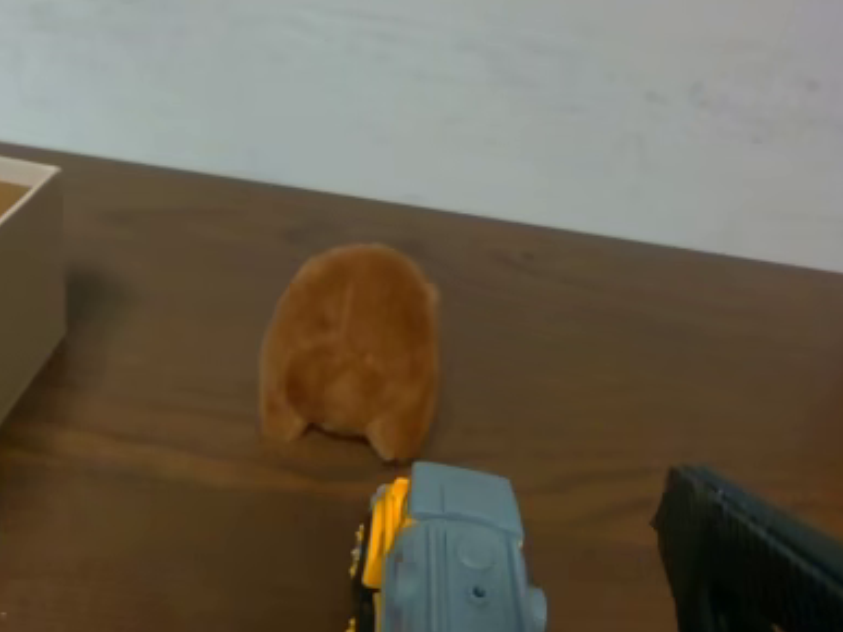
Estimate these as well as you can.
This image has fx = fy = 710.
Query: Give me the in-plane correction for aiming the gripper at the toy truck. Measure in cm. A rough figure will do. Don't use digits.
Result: Four centimetres to the right and eleven centimetres down
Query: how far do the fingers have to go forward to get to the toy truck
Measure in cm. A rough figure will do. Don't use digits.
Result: Eight centimetres
